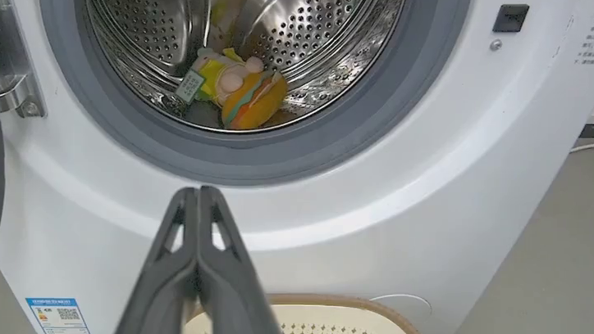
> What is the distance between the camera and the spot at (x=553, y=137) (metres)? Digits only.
0.418
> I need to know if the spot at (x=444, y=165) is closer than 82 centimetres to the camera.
yes
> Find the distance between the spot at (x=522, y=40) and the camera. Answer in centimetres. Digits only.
37.6
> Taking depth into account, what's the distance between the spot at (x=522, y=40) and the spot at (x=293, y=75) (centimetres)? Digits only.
40.7
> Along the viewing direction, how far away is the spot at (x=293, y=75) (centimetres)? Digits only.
73.0
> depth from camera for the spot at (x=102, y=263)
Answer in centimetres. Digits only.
44.2
